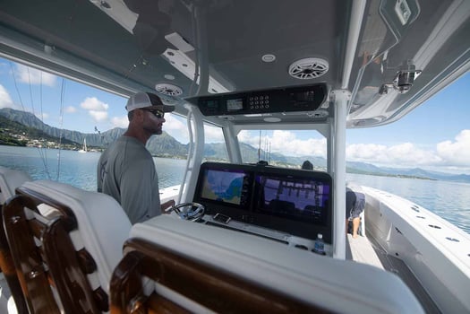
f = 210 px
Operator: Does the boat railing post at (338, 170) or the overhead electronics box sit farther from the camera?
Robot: the overhead electronics box
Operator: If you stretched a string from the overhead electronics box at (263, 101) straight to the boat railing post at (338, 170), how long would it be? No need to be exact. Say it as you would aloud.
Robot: eighty-one centimetres
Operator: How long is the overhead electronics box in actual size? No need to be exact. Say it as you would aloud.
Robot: one hundred sixteen centimetres
